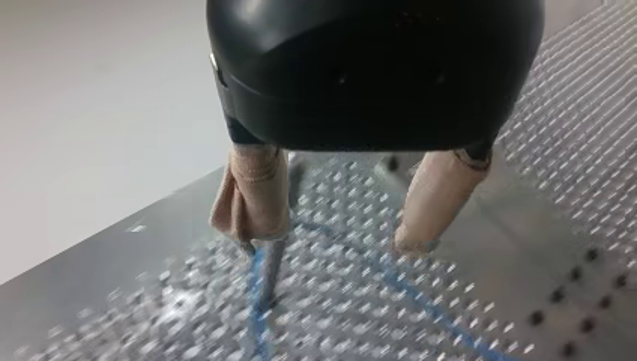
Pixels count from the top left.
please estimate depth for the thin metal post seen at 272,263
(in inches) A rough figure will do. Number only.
11

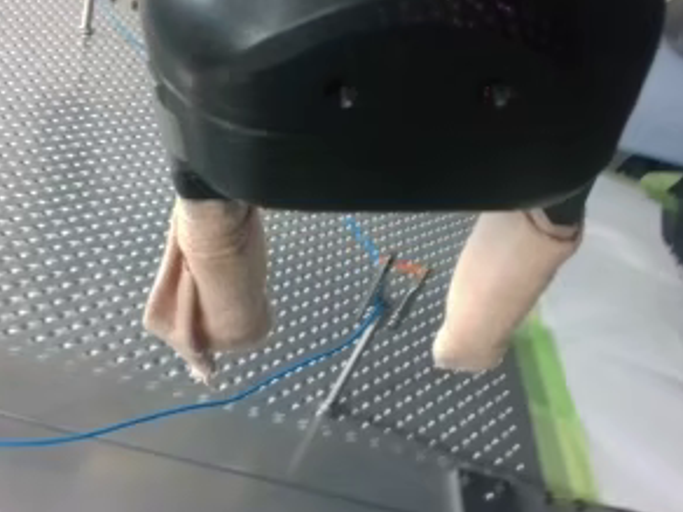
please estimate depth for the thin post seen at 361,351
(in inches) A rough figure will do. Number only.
21

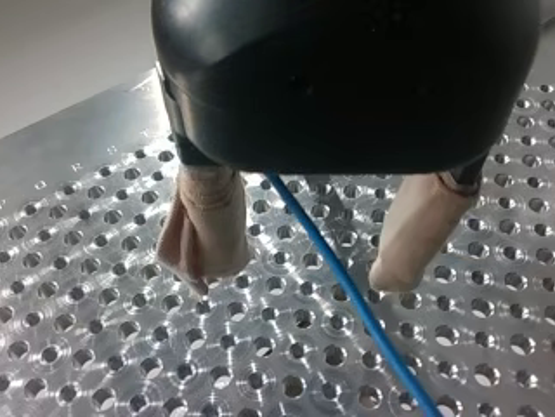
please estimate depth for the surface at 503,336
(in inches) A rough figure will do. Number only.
8

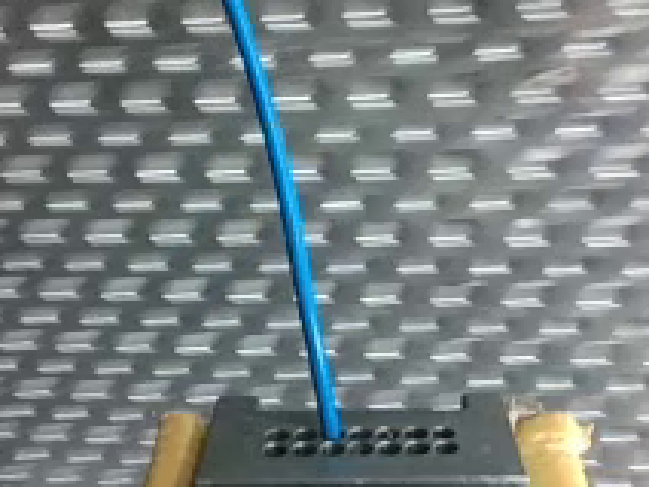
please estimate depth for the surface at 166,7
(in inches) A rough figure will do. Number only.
9

